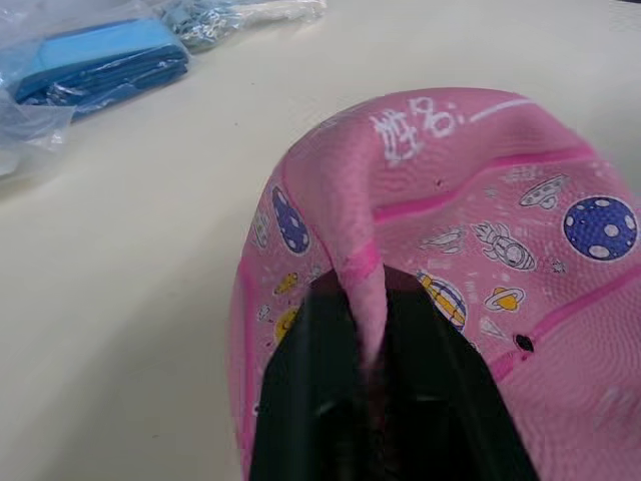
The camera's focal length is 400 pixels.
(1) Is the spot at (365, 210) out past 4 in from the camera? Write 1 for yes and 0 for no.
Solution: 0
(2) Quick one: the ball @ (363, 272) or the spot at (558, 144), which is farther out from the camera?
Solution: spot at (558, 144)
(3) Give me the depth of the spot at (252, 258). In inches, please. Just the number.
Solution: 5.1
